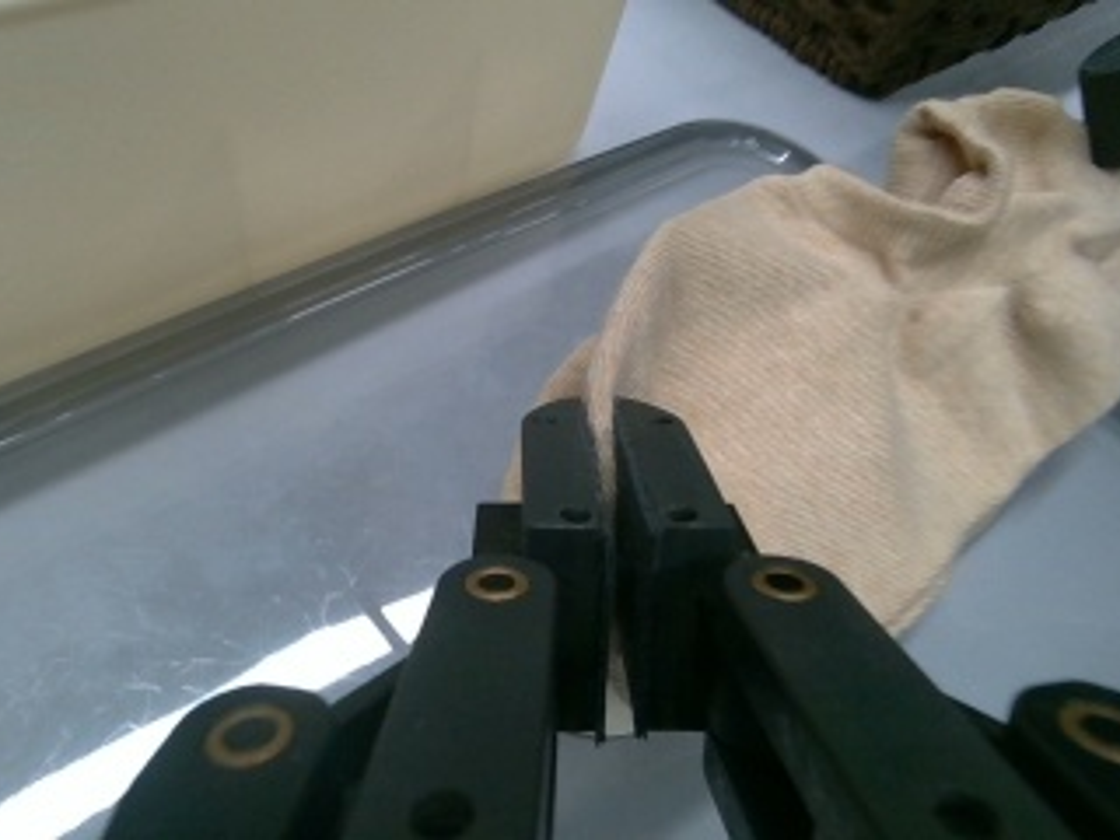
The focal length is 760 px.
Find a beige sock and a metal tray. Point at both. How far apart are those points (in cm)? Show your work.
Beige sock: at (880, 337), depth ≈ 14.6 cm
Metal tray: at (169, 526), depth ≈ 14.1 cm
Difference in the image plane ≈ 13.9 cm
Depth difference = 14.6 − 14.1 = 0.5 cm
Total distance = √(difference in the image plane² + depth difference²) = √(13.9² + 0.5²) = 13.9 cm
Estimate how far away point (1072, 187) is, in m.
0.16
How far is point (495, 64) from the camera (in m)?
0.17
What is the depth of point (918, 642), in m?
0.15
